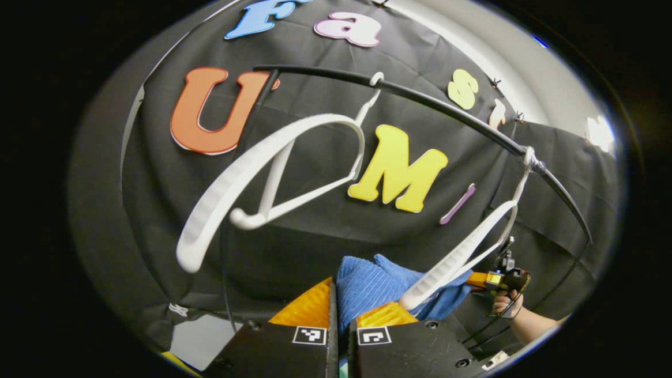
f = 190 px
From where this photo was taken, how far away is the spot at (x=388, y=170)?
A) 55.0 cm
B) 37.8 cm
A) 55.0 cm
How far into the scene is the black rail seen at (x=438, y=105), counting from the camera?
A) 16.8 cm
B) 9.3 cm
A) 16.8 cm
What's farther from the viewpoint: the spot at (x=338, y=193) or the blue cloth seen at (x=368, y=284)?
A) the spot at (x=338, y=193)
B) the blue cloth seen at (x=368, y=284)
A) the spot at (x=338, y=193)
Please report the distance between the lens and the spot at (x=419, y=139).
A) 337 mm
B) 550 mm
B) 550 mm
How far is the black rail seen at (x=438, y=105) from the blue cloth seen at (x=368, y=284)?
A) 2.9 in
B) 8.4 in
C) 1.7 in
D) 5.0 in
B) 8.4 in
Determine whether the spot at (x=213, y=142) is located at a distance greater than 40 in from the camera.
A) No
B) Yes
A) No
